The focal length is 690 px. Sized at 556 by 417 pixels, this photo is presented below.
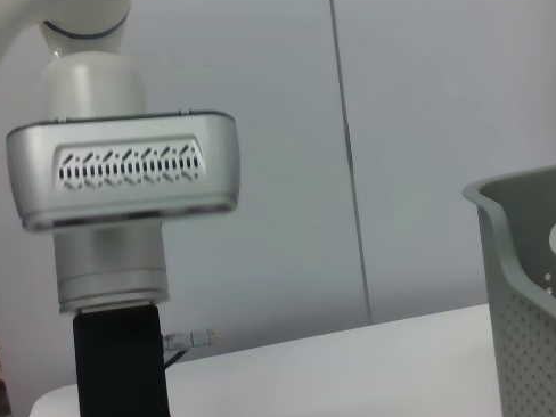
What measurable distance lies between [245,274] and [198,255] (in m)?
0.06

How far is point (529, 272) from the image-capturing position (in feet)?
1.57

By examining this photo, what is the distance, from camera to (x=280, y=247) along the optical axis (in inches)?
29.33

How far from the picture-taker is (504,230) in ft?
1.27

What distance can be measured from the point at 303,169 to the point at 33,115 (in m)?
0.28

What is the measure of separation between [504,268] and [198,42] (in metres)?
0.41

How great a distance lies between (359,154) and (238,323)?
0.743 ft

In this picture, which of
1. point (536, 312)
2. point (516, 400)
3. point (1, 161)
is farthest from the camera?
point (1, 161)

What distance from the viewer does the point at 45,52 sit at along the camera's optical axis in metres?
0.67

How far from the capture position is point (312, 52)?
692mm

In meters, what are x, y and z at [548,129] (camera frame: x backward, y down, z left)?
(-0.736, -0.083, -0.283)

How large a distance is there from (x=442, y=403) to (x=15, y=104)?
48.3 cm

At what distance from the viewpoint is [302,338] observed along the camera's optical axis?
28.25 inches

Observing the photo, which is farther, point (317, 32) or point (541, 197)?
point (317, 32)

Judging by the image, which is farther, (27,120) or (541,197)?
(27,120)

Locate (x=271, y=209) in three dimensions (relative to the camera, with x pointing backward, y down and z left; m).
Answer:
(-0.733, 0.001, 0.007)

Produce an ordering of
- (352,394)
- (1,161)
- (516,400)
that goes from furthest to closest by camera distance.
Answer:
1. (1,161)
2. (352,394)
3. (516,400)

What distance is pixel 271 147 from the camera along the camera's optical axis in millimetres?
715

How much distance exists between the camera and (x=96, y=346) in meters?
0.40

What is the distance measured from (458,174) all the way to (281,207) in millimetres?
191

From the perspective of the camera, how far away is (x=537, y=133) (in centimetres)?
73.7

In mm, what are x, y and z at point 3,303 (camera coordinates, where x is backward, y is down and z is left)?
(-727, 100, 289)

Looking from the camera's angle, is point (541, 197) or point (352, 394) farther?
point (352, 394)
